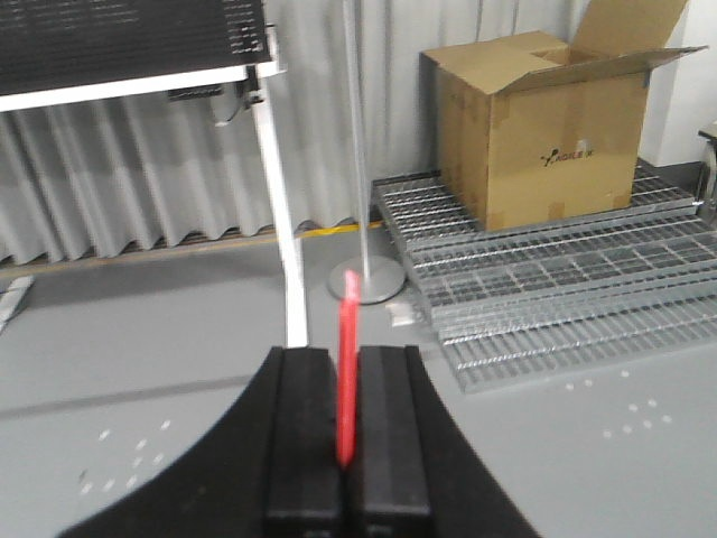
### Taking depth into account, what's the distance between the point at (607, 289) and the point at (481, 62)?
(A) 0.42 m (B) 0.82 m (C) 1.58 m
B

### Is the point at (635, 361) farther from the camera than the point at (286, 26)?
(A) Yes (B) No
B

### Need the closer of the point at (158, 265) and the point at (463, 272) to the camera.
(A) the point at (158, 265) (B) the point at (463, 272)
B

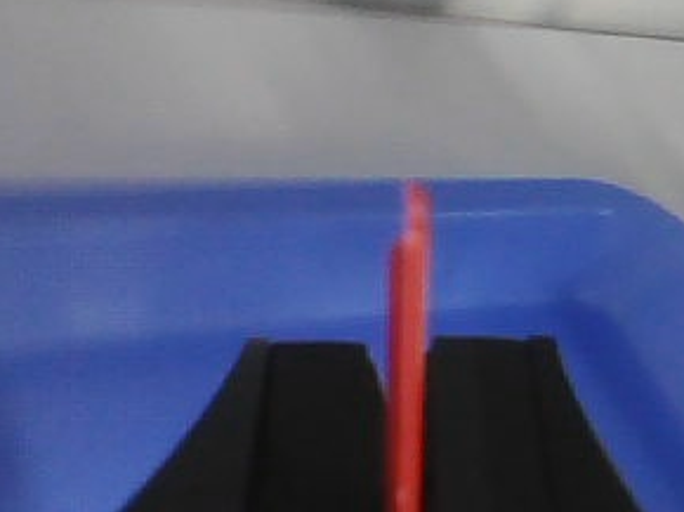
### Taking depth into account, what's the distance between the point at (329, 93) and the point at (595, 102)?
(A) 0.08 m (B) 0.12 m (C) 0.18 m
B

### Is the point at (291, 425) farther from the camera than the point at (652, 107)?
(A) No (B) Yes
A

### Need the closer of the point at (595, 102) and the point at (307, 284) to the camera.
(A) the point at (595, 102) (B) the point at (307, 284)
B

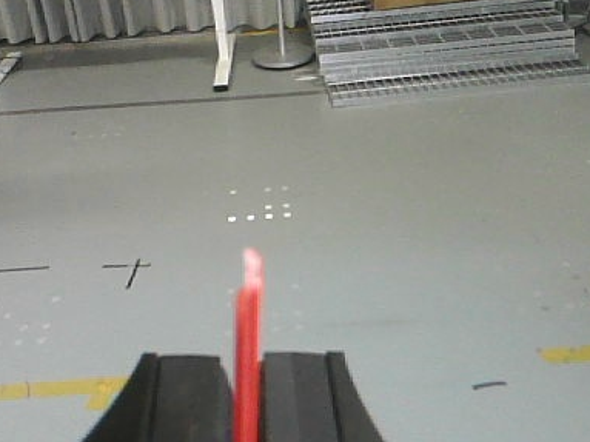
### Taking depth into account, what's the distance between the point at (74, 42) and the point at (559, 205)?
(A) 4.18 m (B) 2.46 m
B

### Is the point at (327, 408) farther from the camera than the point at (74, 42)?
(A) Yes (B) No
B

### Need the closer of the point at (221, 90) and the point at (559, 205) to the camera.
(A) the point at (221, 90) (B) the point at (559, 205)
B

